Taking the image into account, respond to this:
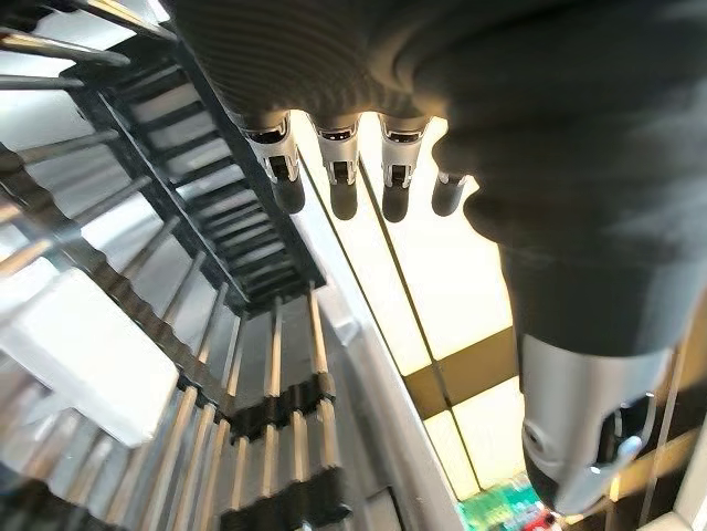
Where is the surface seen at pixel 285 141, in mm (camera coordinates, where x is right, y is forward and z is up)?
(-26, 125, 52)

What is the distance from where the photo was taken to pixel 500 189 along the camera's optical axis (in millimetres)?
55

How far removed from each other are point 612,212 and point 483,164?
1.9 cm

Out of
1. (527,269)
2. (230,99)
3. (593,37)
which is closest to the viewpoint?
(593,37)

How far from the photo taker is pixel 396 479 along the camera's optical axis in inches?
9.60

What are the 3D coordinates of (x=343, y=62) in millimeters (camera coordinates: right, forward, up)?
(-3, 63, 41)

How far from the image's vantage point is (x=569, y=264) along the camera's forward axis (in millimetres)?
52

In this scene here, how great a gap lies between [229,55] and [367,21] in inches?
1.27

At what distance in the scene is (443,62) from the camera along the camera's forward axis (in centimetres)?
4.9

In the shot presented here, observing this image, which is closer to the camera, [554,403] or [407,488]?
[554,403]

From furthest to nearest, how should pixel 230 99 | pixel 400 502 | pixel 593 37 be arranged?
pixel 400 502
pixel 230 99
pixel 593 37

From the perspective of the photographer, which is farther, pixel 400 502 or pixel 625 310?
pixel 400 502

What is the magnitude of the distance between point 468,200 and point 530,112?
0.019 m

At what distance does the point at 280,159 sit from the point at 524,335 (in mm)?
114

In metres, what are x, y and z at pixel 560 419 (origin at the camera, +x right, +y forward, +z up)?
(0.038, 0.065, -0.025)

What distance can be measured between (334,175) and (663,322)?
0.447 feet

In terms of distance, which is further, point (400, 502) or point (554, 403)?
point (400, 502)

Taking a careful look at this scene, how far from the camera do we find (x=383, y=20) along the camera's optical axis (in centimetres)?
5.0

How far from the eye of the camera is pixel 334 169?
0.157 metres

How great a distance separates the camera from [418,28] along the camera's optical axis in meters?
0.047

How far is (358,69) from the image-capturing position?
6.4 centimetres

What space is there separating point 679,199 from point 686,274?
0.012m

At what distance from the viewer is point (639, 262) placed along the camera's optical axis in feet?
0.154
